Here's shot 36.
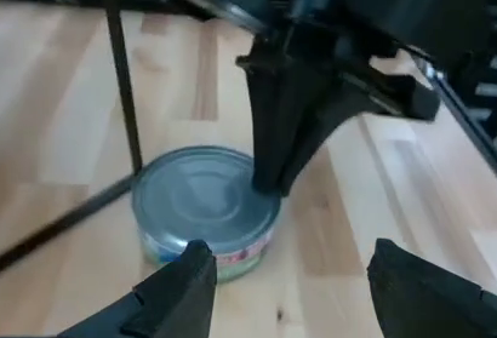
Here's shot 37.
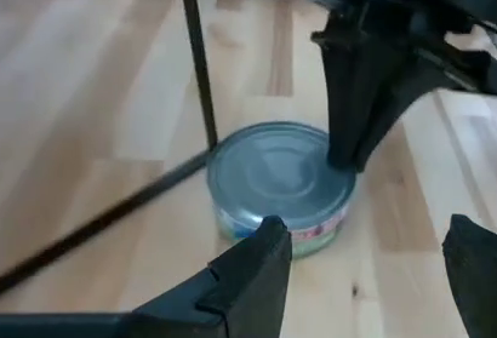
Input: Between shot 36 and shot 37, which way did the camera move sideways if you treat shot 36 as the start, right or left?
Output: Left.
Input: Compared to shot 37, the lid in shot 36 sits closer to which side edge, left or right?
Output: Left.
